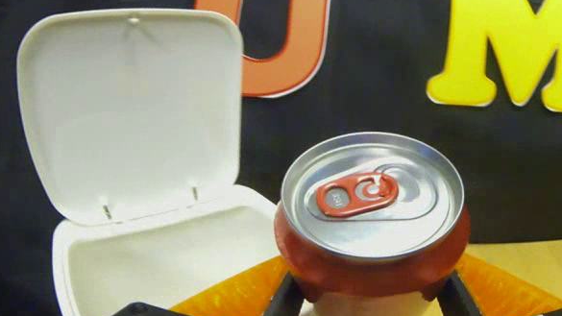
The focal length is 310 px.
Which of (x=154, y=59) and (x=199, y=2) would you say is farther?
(x=199, y=2)

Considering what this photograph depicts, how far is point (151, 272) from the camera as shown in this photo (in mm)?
279

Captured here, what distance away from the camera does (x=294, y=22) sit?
0.472 m

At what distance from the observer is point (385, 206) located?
9.2cm

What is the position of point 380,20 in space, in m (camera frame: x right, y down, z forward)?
(0.145, -0.245, 0.418)

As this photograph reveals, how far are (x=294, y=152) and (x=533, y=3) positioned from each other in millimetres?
509

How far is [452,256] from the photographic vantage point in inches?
3.42

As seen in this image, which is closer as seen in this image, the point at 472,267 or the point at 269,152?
the point at 472,267

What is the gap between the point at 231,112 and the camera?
278 mm

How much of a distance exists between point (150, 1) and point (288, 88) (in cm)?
38.7

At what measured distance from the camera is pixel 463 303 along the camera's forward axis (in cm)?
8.2

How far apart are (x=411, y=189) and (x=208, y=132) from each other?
21.4 cm

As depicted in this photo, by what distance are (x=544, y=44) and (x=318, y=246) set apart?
511 millimetres

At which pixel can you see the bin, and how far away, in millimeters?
(147, 258), 272 millimeters

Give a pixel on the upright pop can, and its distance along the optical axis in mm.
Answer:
[372,225], 90 mm

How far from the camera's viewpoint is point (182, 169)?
27.4cm

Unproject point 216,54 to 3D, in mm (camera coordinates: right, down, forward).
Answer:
(-58, -94, 241)

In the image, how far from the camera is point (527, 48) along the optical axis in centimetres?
33.4
